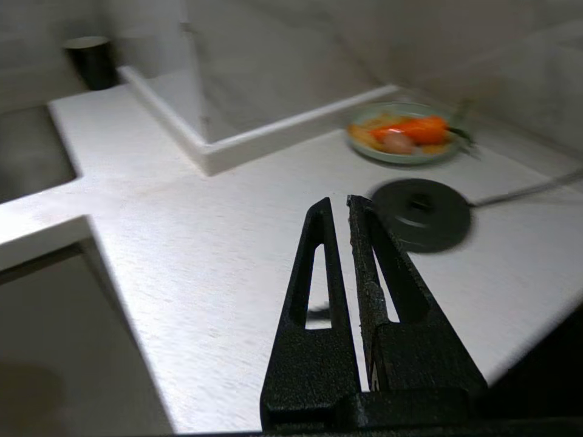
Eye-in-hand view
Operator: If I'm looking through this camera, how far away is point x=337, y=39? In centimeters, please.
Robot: About 61.8 centimeters
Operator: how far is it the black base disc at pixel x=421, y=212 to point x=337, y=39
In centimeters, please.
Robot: About 32.1 centimeters
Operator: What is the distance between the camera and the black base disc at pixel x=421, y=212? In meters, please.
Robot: About 0.478 meters
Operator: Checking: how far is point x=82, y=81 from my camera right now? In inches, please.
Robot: About 35.7 inches
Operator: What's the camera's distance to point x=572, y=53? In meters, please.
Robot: About 0.488 meters
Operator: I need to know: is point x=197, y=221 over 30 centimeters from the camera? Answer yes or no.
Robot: Yes
